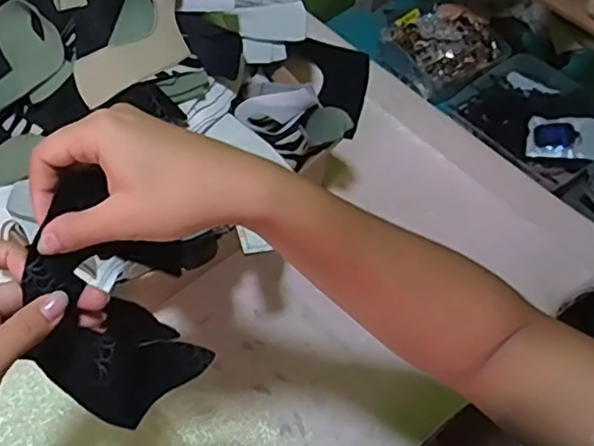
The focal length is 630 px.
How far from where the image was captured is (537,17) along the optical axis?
1154 mm

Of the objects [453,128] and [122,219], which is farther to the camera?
[453,128]

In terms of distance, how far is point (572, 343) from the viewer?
1.212 feet

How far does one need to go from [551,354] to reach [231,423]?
13.52 inches

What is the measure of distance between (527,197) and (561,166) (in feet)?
0.607

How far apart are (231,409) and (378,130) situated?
393 millimetres

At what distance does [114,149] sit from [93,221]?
39 mm

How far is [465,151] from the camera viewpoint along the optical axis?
2.637 ft

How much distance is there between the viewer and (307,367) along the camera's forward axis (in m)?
0.653

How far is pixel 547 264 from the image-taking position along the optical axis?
0.760 meters

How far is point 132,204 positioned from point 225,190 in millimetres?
45

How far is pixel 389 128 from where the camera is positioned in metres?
0.815

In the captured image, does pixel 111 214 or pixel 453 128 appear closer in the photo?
pixel 111 214

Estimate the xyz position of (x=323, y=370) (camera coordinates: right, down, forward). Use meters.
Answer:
(0.022, 0.148, 0.652)

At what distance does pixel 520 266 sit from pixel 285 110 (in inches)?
13.04

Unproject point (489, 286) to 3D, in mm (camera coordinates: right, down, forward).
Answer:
(111, 37, 394)

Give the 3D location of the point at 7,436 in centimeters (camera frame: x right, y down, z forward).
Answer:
(-27.3, 20.0, 56.7)

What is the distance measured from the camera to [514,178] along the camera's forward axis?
0.788m

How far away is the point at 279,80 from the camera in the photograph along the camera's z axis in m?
0.720

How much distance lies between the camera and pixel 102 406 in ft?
1.145
